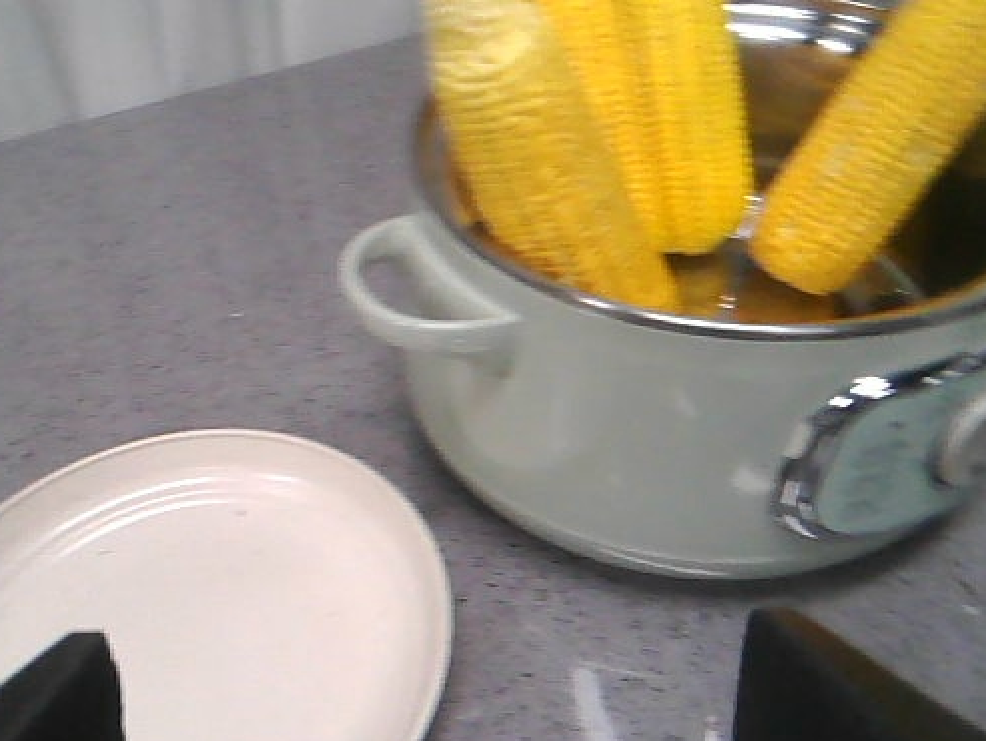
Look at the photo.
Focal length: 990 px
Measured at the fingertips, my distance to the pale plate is 27.2 cm.
